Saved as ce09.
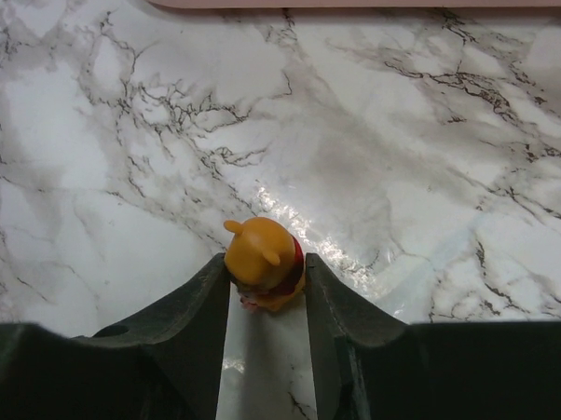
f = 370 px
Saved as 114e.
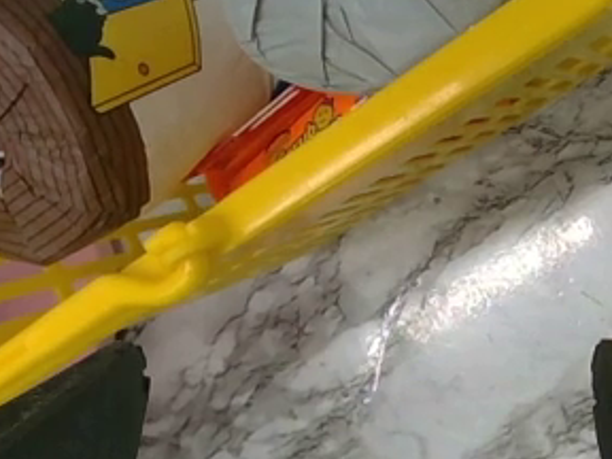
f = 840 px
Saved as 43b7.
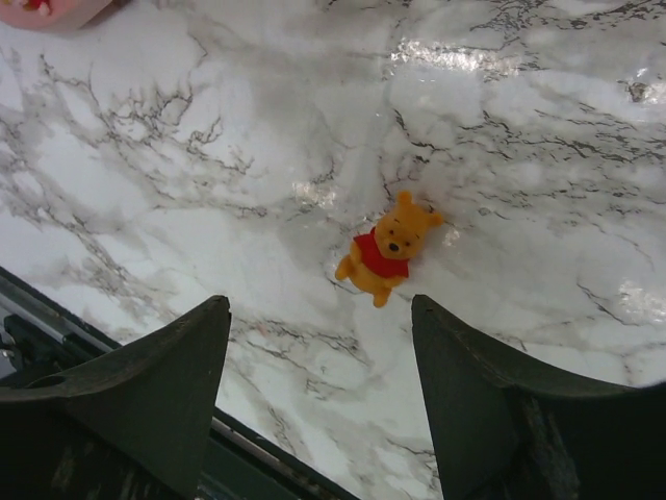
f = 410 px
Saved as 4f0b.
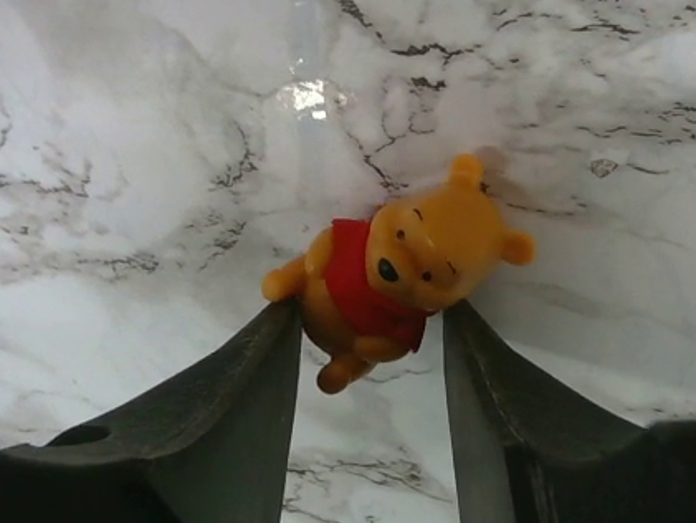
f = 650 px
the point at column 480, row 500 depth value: 0.082m
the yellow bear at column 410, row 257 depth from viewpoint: 0.112m
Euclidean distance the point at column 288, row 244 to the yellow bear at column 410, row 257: 0.056m
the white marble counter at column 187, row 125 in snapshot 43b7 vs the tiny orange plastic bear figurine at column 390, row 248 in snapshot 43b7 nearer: the tiny orange plastic bear figurine
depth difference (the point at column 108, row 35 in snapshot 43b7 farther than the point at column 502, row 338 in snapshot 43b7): 0.061m
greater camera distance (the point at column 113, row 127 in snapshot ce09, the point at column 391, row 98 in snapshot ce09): the point at column 113, row 127 in snapshot ce09
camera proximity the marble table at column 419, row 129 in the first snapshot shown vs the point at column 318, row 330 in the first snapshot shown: the point at column 318, row 330 in the first snapshot shown
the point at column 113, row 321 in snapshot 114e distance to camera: 0.267m
